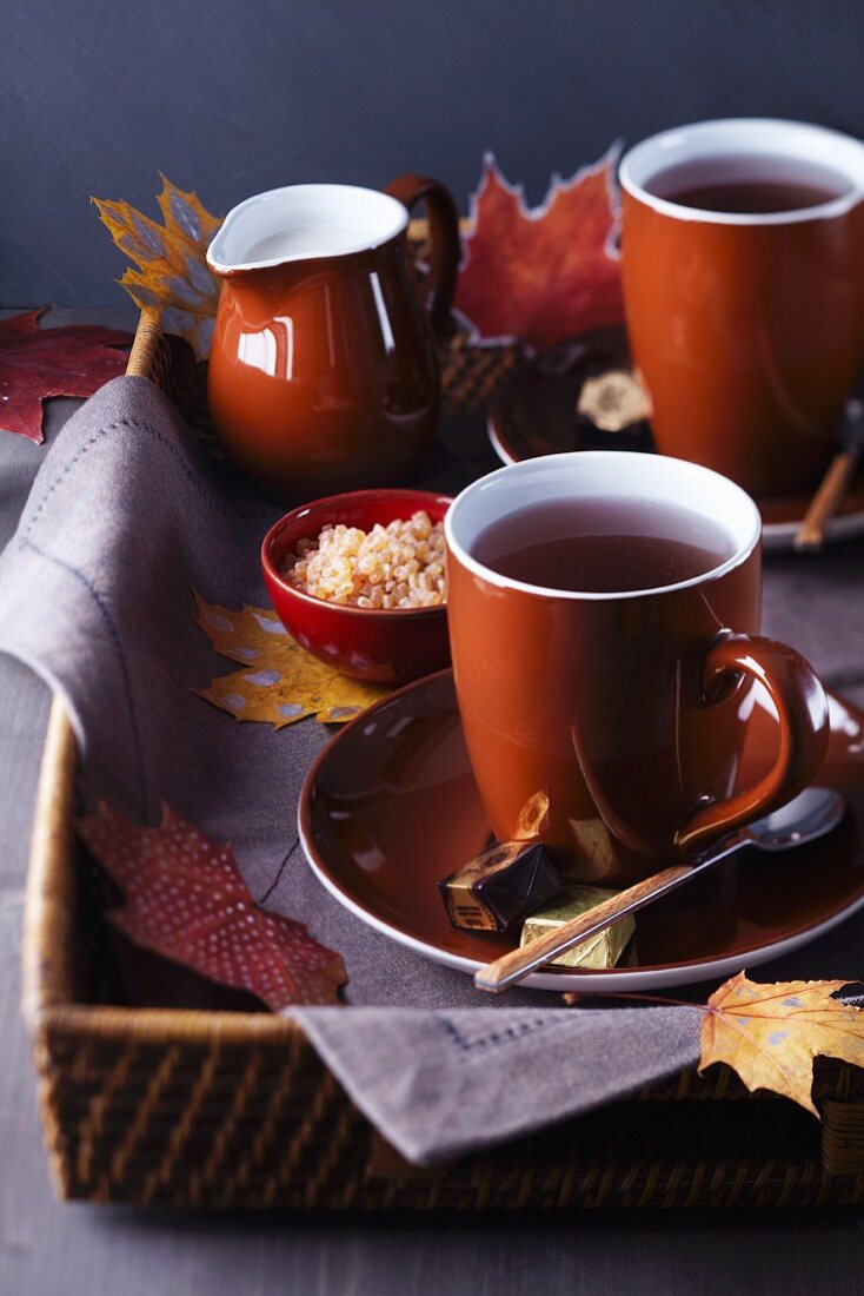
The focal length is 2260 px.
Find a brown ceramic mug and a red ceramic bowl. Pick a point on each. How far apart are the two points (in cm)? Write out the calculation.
Brown ceramic mug: pixel (623, 676), depth ~ 57.9 cm
Red ceramic bowl: pixel (347, 625), depth ~ 67.7 cm
Gap across the image ~ 7.6 cm
Depth gap = 67.7 - 57.9 = 9.8 cm
Distance = sqrt(gap across the image**2 + depth gap**2) = sqrt(7.6**2 + 9.8**2) = 12.4 cm
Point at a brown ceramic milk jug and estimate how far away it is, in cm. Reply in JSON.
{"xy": [330, 335], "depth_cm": 72.1}
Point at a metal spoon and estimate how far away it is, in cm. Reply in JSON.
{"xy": [650, 890], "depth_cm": 60.1}
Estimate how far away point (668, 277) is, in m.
0.74
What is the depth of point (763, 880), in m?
0.62
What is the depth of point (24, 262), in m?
0.80
